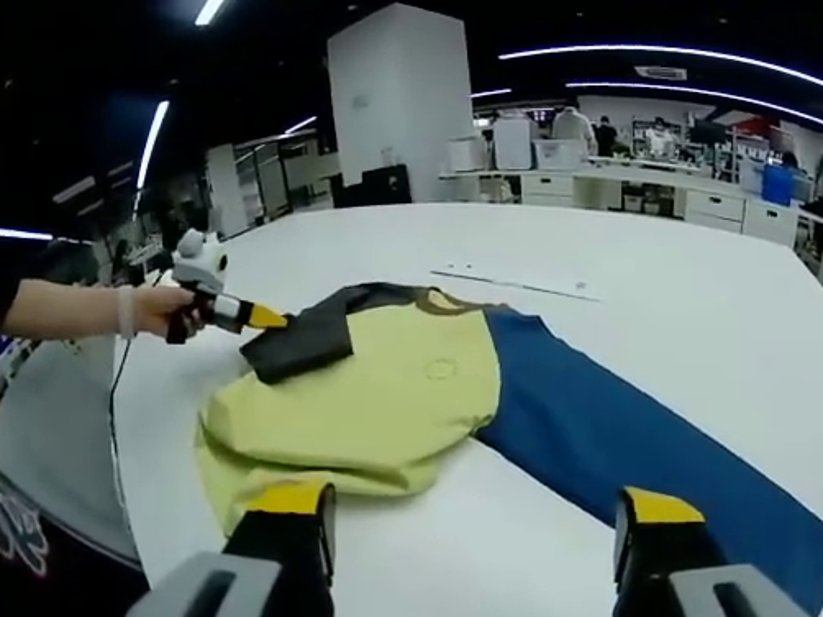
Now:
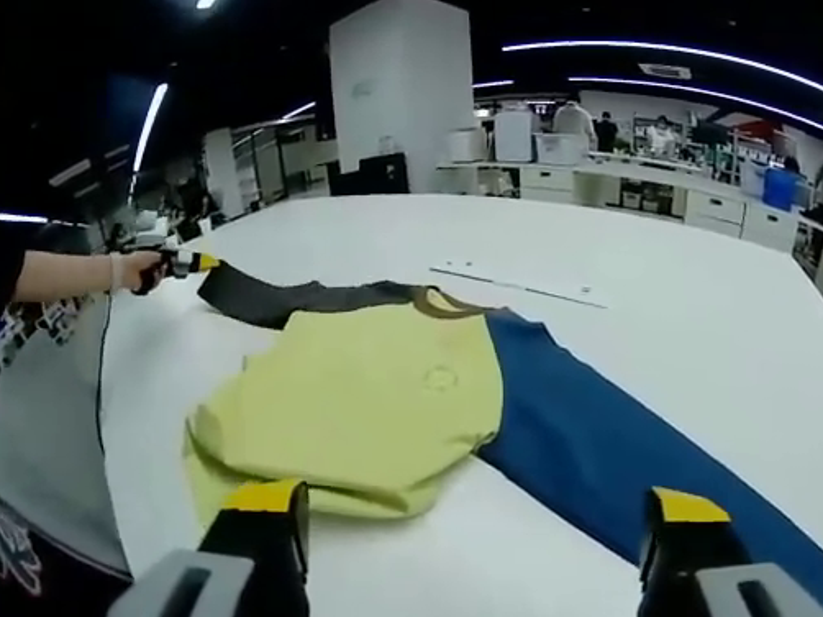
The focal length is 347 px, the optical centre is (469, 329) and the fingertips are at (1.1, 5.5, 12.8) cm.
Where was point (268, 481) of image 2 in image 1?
[280, 472]
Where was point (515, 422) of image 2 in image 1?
[512, 406]
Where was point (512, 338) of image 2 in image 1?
[509, 331]
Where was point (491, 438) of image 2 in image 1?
[488, 421]
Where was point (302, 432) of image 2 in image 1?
[309, 419]
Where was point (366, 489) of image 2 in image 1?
[367, 468]
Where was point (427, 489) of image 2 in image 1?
[427, 467]
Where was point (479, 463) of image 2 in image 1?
[477, 444]
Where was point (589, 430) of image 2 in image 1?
[584, 413]
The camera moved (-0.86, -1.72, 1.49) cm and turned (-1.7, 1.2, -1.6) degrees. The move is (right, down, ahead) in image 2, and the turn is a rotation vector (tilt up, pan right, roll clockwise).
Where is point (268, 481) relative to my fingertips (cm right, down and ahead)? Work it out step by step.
In image 1: (280, 472)
Lens distortion: too large to triangulate
Depth ≈ 20.9 cm
Right of the camera ≈ -15.0 cm
Down from the camera ≈ 11.4 cm
From the fingertips = (right, down, depth) - fingertips = (-15.0, 11.4, 20.9) - (1.1, 5.5, 12.8) = (-16.1, 5.9, 8.1) cm
Between the fingers? no
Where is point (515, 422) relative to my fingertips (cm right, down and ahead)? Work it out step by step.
In image 1: (512, 406)
Lens distortion: small
Corrected for the turn = (512, 406) rotated by (1.7, -1.2, 1.6) degrees = (502, 396)
Disparity in y = 396 - 422 = -26 px
Pixels from centre = 396 - 329 = 67 px
Depth = (focal length * move down - pixels from centre * move ahead) / disparity = (347 * (-1.72) - 67 * 1.49) / (-26) = (-596.84 - 99.83) / (-26) = -696.67 / (-26) = 26.8 cm
Right of the camera ≈ 3.7 cm
Down from the camera ≈ 7.4 cm
From the fingertips = (right, down, depth) - fingertips = (3.7, 7.4, 26.8) - (1.1, 5.5, 12.8) = (2.6, 1.9, 14.0) cm
Between the fingers? no
